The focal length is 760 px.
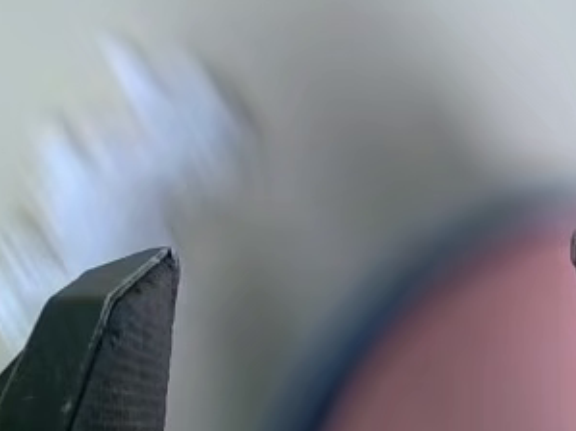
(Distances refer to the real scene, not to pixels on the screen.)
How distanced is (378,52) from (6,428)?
5.88 inches

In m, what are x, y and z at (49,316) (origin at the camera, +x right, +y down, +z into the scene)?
(-0.023, 0.010, 0.074)

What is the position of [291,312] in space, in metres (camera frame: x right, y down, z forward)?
(0.001, 0.021, 0.161)

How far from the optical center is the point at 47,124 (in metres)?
0.16

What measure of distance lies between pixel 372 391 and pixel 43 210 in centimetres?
7.4

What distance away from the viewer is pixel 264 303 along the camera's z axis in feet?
0.52

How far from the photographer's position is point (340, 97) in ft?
0.61

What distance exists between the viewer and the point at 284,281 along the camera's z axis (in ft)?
0.54

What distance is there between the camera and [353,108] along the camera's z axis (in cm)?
18.6

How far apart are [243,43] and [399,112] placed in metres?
0.04

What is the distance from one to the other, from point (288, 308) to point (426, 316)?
0.03 m

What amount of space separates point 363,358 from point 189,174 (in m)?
0.05

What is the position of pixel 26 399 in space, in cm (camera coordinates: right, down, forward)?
(-2.2, 1.6, 6.5)

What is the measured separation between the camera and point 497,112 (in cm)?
20.1

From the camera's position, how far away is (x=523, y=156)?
0.20 metres

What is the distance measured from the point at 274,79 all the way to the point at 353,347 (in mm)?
65

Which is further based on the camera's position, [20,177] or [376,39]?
[376,39]

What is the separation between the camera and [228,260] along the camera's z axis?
161 mm

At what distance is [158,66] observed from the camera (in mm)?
170
